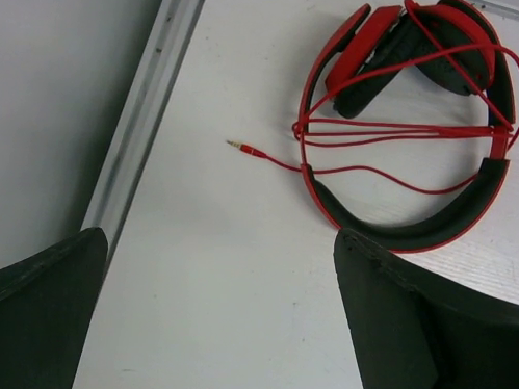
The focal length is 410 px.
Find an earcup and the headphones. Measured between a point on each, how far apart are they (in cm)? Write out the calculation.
Earcup: pixel (395, 48), depth ≈ 28.7 cm
Headphones: pixel (458, 50), depth ≈ 28.2 cm
Gap across the image ≈ 4.2 cm
Depth gap = 28.7 - 28.2 = 0.5 cm
Distance = √(gap across the image² + depth gap²) = √(4.2² + 0.5²) = 4.2 cm
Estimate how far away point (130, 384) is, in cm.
39.2
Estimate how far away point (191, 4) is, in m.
0.409
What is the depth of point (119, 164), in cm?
41.9
